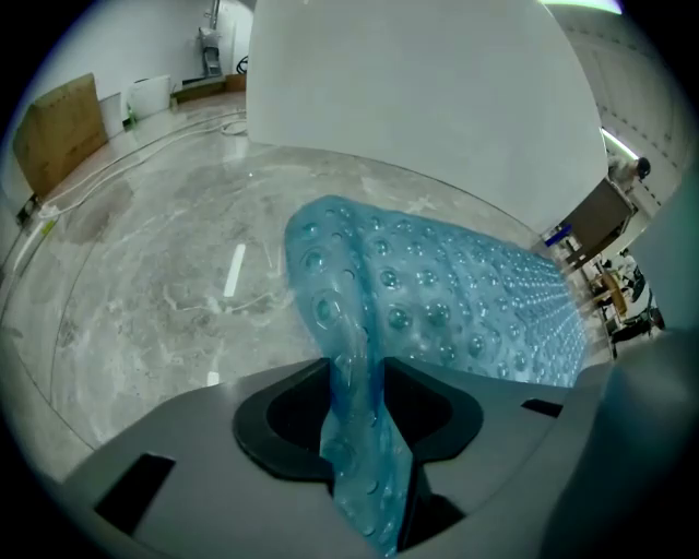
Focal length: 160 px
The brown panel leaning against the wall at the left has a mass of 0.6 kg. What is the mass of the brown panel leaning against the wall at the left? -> The brown panel has a mass of 0.6 kg.
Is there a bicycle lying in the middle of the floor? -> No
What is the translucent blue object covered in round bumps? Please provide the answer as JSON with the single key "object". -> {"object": "bath mat"}
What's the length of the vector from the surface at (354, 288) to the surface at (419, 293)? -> roughly 7.2 cm
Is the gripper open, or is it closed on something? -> Closed on an object
